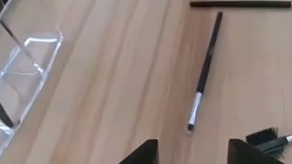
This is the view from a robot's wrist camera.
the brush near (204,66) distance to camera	266 millimetres
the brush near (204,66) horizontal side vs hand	Right
